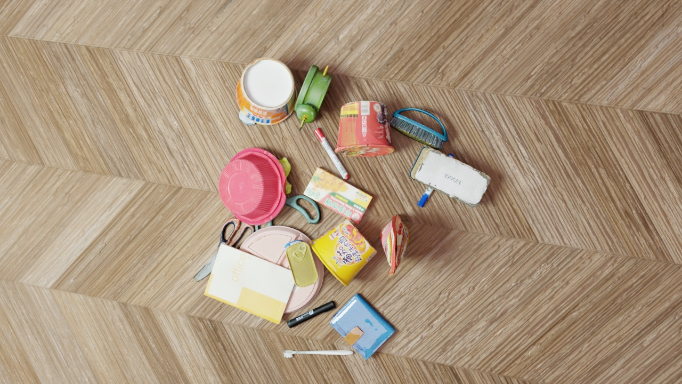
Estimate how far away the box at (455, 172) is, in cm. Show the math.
Opposite edges: (413, 162), (483, 194)
Real span across the line of sight ~ 17.9 cm
Apparent span = sqrt((483 - 413)**2 + (194 - 162)**2) = 77 px
Focal length ~ 490 px
Distance = focal length * real span / apparent span = 490 * 17.9 / 77 = 113.9 cm
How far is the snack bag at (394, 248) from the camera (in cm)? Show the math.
Opposite edges: (398, 215), (390, 275)
Real span across the line of sight ~ 13.6 cm
Apparent span = sqrt((398 - 390)**2 + (275 - 215)**2) = 61 px
Distance = focal length * real span / apparent span = 490 * 13.6 / 61 = 109.2 cm
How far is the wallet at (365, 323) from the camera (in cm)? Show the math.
Opposite edges: (342, 307), (381, 345)
Real span across the line of sight ~ 13.5 cm
Apparent span = sqrt((381 - 342)**2 + (345 - 307)**2) = 54 px
Distance = focal length * real span / apparent span = 490 * 13.5 / 54 = 122.5 cm
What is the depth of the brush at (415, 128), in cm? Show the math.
Opposite edges: (392, 113), (447, 139)
Real span across the line of sight ~ 14.3 cm
Apparent span = sqrt((447 - 392)**2 + (139 - 113)**2) = 61 px
Distance = focal length * real span / apparent span = 490 * 14.3 / 61 = 114.9 cm
